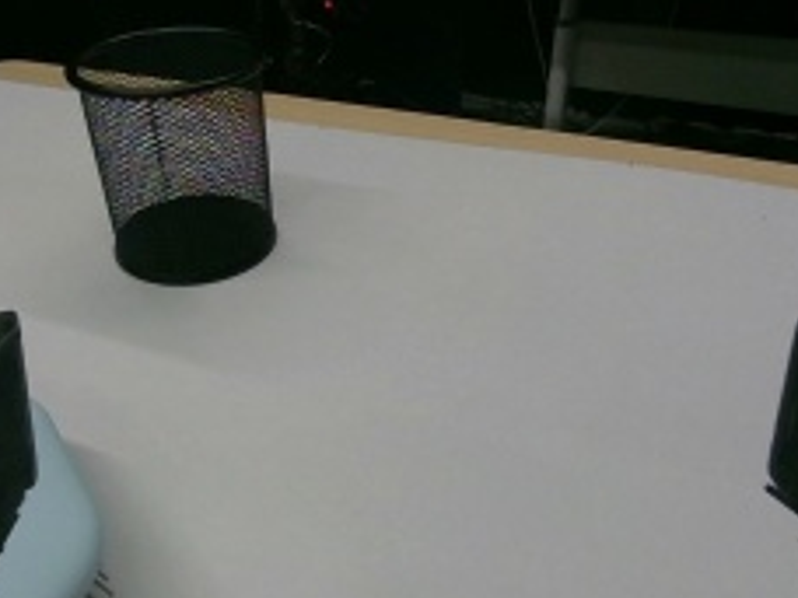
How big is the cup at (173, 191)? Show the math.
Physical size ≈ 12.7 cm
Edges: (163, 29), (179, 284)
Size in pixels = sqrt((179 - 163)^2 + (284 - 29)^2) = 256 px
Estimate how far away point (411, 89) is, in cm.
198.0
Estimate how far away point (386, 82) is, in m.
2.07
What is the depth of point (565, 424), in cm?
27.7
